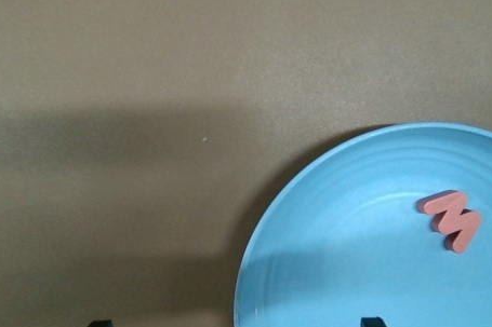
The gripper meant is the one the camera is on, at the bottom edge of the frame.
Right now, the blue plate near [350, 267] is 9.1 centimetres from the gripper tips.
